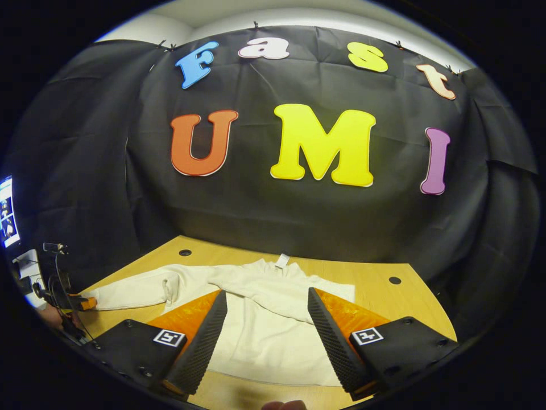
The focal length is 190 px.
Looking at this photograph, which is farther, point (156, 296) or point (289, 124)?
point (289, 124)

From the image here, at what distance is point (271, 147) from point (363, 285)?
2.130 feet

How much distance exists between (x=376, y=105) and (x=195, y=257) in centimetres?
101.4

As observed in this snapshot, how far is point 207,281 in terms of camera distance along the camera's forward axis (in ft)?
1.65

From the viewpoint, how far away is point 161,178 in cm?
69.6

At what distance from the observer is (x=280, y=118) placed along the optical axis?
0.60 meters

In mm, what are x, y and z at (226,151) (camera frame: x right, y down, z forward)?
(-179, -233, 656)

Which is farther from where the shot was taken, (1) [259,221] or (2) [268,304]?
(1) [259,221]

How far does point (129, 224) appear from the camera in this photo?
2.182 feet

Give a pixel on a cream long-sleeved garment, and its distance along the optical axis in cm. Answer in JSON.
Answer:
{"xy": [268, 341], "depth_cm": 29.2}

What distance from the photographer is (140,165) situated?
0.64 meters

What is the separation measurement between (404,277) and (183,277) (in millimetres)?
822

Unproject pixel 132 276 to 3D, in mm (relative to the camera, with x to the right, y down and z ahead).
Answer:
(-485, 278, 443)

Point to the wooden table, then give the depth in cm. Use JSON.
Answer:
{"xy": [387, 301], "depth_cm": 41.6}

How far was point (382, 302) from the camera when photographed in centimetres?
41.5

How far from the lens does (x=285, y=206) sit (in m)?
0.67

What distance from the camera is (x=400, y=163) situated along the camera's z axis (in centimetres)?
53.8

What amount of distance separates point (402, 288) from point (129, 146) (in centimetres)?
125.6
